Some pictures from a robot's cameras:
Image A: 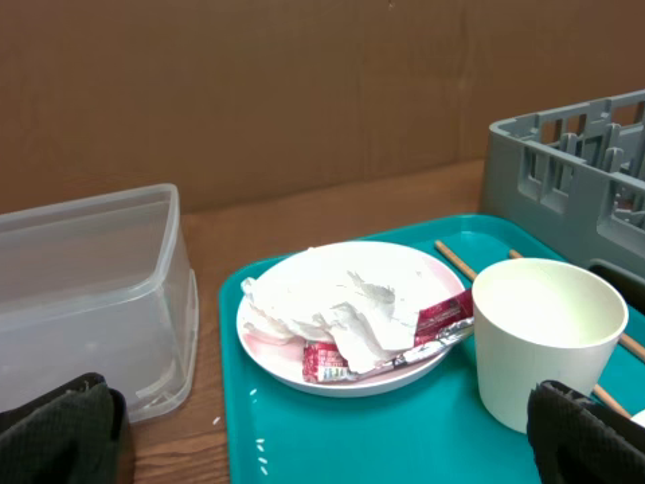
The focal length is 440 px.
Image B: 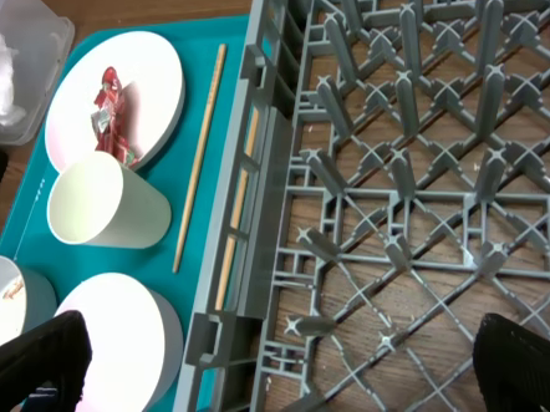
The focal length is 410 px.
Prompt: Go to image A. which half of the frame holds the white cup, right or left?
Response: right

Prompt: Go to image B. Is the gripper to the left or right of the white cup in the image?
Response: right

